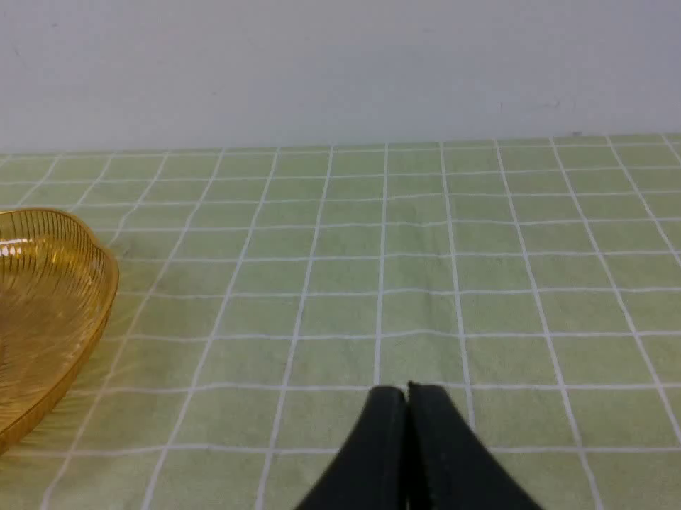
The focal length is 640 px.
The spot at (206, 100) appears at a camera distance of 55.6 centimetres.
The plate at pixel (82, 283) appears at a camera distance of 39.9 centimetres.
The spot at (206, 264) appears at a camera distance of 43.2 centimetres.
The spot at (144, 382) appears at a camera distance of 34.5 centimetres.
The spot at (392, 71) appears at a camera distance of 52.8 centimetres.
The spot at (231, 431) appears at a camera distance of 31.3 centimetres.
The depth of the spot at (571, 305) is 36.9 centimetres.
